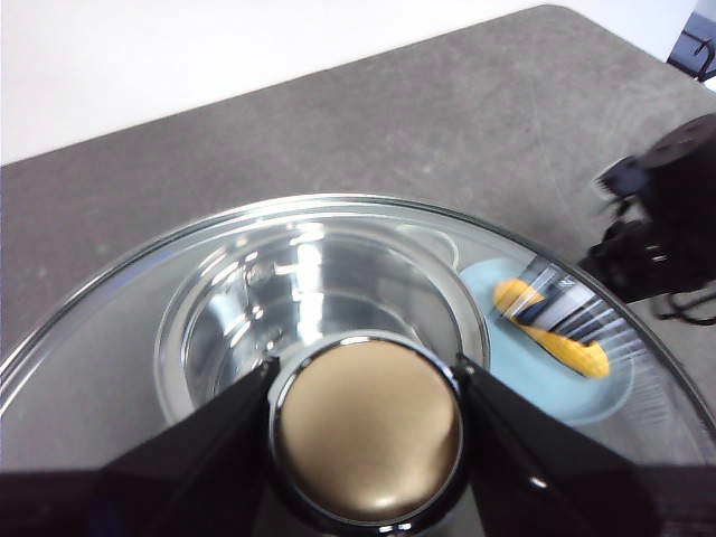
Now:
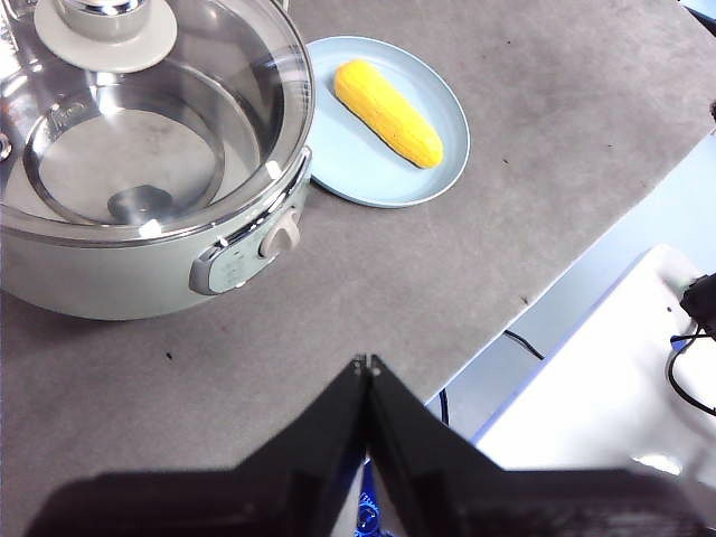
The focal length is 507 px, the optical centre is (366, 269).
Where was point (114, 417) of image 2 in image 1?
out of view
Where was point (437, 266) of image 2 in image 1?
hidden
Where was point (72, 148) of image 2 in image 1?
hidden
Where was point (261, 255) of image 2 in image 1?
hidden
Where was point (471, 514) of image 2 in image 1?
on the gripper
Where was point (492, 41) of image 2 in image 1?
hidden
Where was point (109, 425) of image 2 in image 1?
out of view
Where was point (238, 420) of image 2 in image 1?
out of view
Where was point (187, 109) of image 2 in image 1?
hidden
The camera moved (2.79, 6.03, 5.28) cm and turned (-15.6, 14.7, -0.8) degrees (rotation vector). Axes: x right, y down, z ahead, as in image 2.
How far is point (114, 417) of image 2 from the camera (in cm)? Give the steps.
In image 1: out of view, so can't triangulate
Depth ≈ 35.0 cm
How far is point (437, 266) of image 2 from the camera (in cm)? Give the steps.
In image 1: hidden, so can't triangulate
Depth ≈ 47.0 cm
